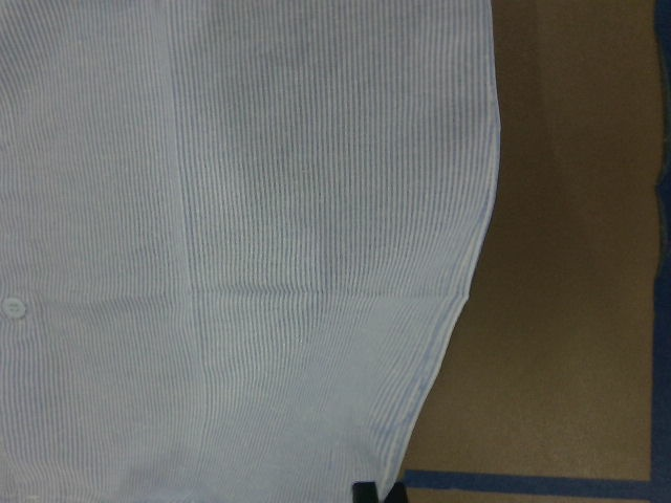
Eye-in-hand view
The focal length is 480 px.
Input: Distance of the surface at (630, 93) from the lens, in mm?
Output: Close to 200 millimetres.
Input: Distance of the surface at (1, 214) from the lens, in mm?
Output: Close to 242 millimetres.
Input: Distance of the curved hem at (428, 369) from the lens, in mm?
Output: Close to 201 millimetres.
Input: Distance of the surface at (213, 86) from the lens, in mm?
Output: Close to 218 millimetres.
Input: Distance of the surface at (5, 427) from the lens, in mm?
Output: Close to 248 millimetres.
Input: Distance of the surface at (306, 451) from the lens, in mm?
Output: Close to 228 millimetres.
